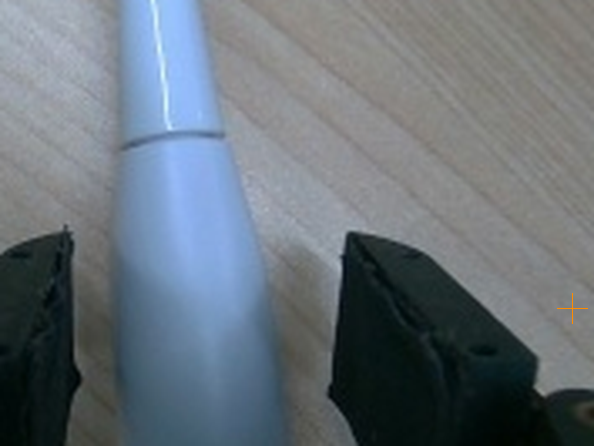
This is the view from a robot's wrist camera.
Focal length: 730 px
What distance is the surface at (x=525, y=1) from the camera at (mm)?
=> roughly 135 millimeters
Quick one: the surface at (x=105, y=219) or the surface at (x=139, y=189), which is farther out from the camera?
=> the surface at (x=105, y=219)
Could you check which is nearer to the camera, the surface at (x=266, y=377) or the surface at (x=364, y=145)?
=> the surface at (x=266, y=377)
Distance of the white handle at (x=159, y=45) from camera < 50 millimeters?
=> no
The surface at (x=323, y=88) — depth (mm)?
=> roughly 125 millimeters
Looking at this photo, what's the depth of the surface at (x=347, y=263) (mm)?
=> roughly 95 millimeters
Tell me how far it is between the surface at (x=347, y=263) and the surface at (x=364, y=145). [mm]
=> roughly 36 millimeters
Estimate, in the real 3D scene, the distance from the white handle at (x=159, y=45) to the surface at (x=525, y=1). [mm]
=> roughly 65 millimeters
